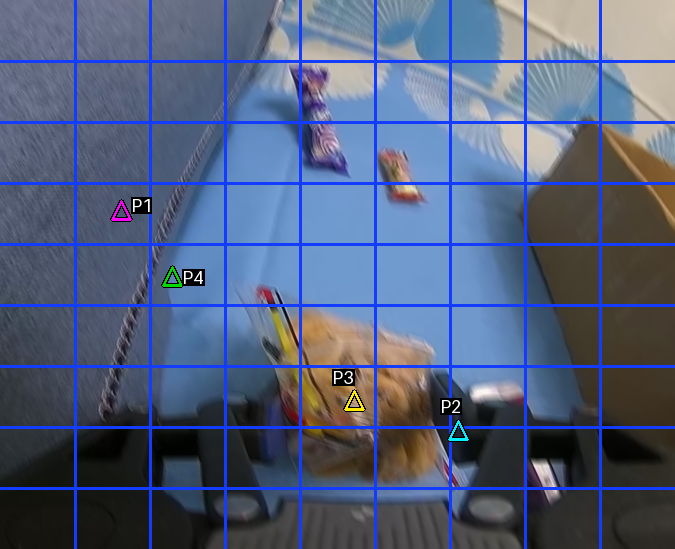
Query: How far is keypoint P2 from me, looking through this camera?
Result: 105 millimeters
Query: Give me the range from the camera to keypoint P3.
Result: 129 millimeters
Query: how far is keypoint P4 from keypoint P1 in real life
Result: 104 millimeters
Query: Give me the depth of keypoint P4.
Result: 243 millimeters
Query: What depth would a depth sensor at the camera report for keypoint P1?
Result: 144 millimeters
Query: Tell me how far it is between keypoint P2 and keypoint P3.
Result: 36 millimeters
